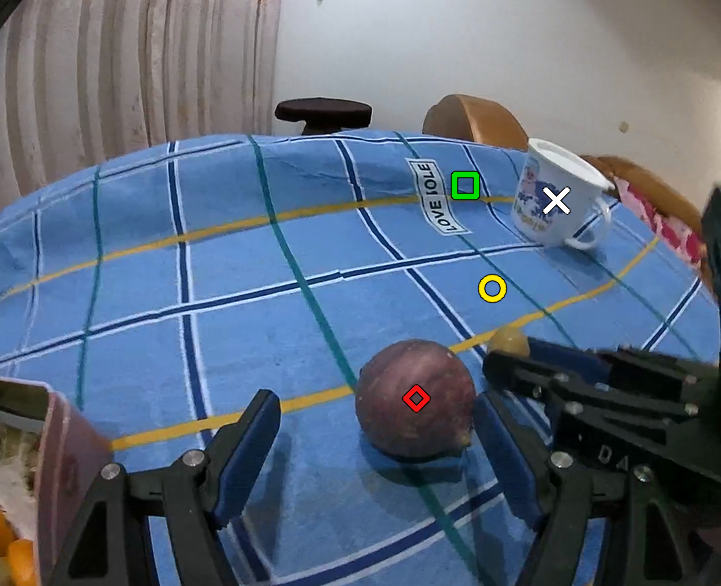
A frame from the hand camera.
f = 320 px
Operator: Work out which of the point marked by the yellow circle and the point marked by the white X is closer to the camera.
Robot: The point marked by the yellow circle.
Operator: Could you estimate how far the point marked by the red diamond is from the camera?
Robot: About 4.1 inches.
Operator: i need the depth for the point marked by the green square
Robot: About 12.3 inches.
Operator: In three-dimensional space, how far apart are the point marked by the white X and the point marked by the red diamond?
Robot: About 10.5 inches.
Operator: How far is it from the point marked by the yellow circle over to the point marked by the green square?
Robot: About 5.7 inches.
